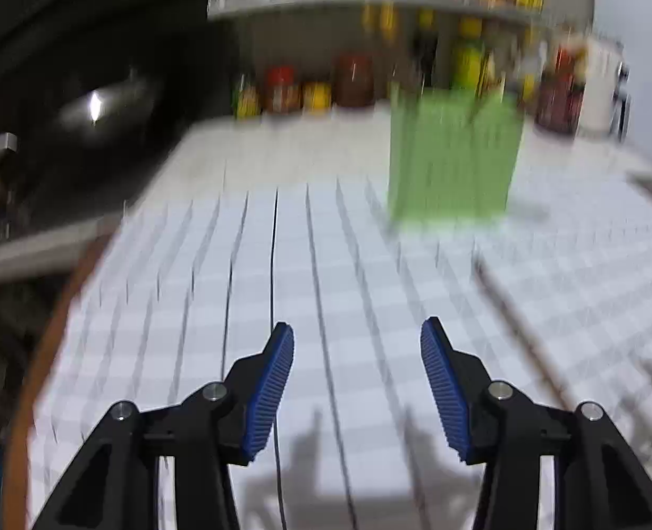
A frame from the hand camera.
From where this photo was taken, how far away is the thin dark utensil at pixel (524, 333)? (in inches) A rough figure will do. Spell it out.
nine inches

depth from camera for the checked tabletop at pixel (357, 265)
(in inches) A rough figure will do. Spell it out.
twelve inches

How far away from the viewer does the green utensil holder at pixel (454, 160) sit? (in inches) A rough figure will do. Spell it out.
twelve inches

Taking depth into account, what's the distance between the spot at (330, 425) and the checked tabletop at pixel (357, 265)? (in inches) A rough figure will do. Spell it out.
six inches

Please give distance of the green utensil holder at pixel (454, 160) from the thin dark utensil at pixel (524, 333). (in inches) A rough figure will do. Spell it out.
seven inches

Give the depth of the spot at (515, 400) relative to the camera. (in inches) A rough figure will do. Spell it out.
three inches

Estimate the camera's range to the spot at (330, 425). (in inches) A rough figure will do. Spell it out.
seven inches

